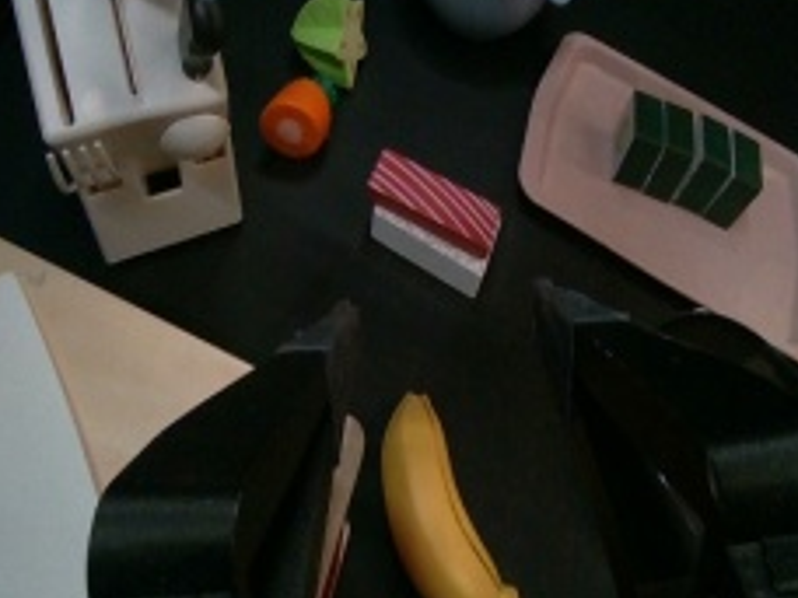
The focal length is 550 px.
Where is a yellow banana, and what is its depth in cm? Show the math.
Pixel: (435, 519)
Endpoints: (394, 538), (464, 506)
Apparent size = sqrt((464 - 394)^2 + (538 - 506)^2) = 77 px
Real size: about 3.4 cm
Distance from the camera = focal length * real size / apparent size = 550 * 3.4 / 77 = 24.3 cm
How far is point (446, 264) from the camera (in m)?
0.326
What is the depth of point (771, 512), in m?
0.071
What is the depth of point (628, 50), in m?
0.474
